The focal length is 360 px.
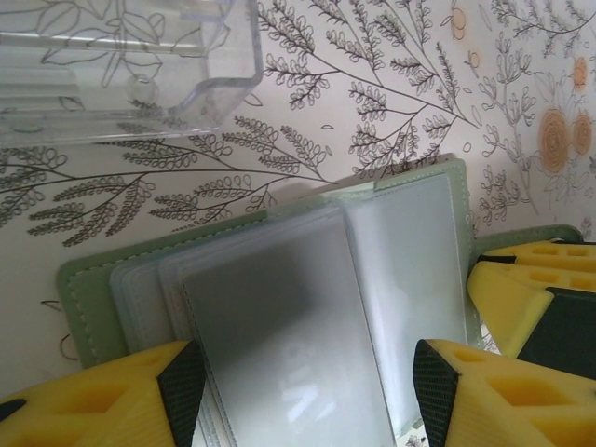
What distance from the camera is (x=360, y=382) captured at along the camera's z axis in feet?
0.420

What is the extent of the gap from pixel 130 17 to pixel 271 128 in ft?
0.154

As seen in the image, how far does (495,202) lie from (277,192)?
0.423 ft

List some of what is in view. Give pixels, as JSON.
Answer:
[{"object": "clear box", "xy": [121, 65]}]

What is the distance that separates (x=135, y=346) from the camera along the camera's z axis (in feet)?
0.308

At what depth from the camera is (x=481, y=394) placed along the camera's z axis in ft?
0.204

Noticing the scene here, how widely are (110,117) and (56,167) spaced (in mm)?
17

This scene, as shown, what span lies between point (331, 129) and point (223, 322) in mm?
74

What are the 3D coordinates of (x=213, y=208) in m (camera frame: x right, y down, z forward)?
(-0.026, -0.005, 0.106)

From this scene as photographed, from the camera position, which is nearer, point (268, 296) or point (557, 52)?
point (268, 296)

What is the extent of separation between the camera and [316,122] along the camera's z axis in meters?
0.124

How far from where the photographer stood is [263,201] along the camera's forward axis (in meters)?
0.115

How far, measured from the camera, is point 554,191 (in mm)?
221

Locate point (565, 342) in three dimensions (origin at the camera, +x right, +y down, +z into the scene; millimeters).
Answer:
(95, 42, 129)

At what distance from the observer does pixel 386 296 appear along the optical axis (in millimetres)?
135

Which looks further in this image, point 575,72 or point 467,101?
point 575,72

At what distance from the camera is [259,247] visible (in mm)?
104

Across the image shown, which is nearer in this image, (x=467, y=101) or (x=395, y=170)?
(x=395, y=170)
